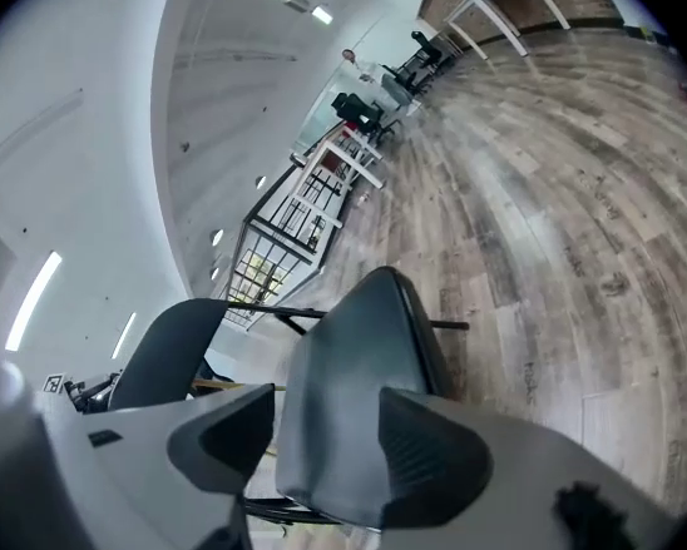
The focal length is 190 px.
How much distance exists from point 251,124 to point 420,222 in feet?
21.812

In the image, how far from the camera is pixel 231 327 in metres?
4.867

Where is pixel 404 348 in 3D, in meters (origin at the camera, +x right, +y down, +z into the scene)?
(0.072, 0.085, 0.206)

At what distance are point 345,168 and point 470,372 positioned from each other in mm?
4257

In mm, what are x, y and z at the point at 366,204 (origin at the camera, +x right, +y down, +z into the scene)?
(252, -755, 1986)

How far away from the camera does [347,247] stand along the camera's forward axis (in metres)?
1.777

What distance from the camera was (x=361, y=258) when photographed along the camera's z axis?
1414mm

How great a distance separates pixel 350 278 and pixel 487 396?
3.616ft

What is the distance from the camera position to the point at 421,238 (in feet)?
3.106

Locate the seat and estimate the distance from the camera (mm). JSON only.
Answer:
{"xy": [356, 386], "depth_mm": 230}

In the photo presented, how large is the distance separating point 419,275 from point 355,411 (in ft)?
2.394

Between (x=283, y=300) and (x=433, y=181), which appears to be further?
(x=283, y=300)

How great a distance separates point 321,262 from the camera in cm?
211.5

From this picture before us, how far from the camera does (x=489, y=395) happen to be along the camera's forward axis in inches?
14.51

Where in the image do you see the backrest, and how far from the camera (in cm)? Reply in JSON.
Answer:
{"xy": [169, 347], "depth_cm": 31.7}

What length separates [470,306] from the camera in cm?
55.8

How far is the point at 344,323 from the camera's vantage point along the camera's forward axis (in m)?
0.349

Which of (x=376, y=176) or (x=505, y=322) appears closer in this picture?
(x=505, y=322)
